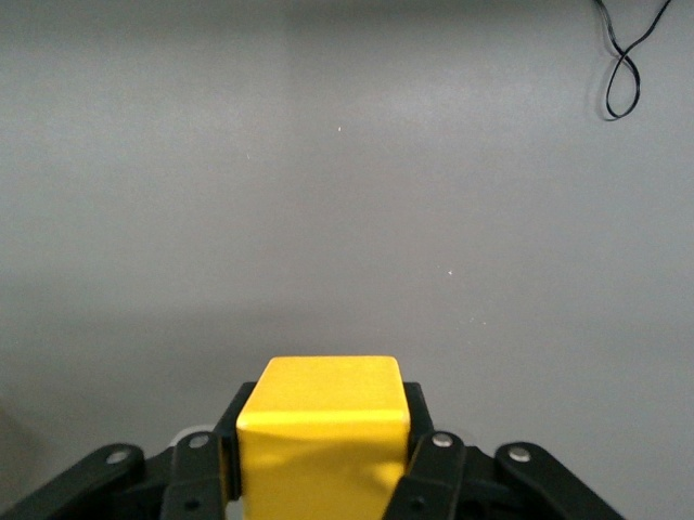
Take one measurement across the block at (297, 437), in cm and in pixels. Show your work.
Actual size ~ 4.8 cm
Edges: (238, 437), (409, 437)
Size in the image = 409 - 238 = 171 px
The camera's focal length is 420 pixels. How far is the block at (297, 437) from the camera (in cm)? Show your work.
Depth = focal length * actual size / size in the image = 420 * 4.8 / 171 = 11.8 cm
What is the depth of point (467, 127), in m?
0.52
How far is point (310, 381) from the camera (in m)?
0.14
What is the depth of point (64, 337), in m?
0.59
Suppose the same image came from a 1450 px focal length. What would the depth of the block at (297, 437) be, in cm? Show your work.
Depth = focal length * actual size / size in the image = 1450 * 4.8 / 171 = 40.7 cm
